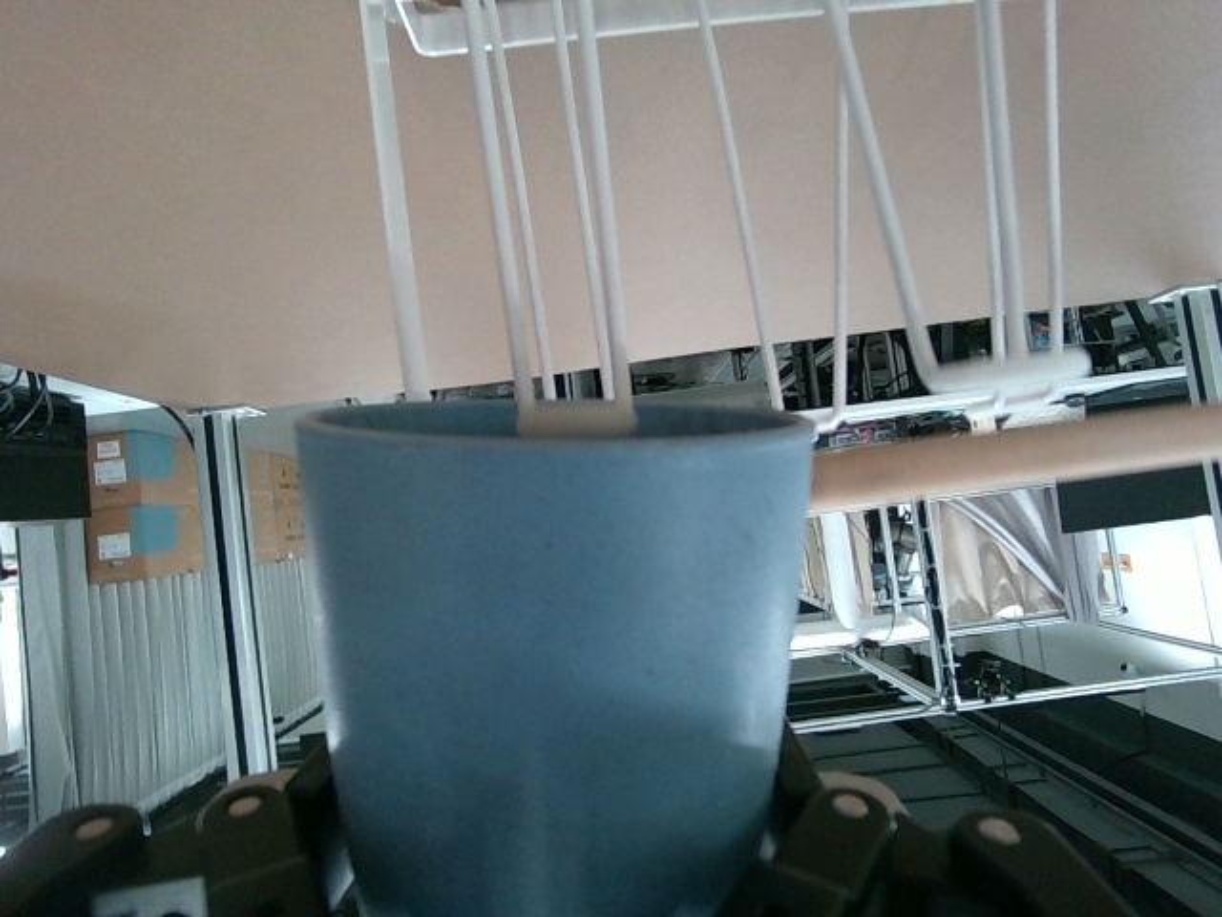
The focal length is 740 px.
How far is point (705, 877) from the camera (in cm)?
11.5
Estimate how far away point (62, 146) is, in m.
0.295
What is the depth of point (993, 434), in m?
0.169
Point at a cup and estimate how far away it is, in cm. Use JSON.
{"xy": [556, 652], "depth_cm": 9.6}
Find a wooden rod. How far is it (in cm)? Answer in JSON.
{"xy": [1012, 457], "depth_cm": 16.6}
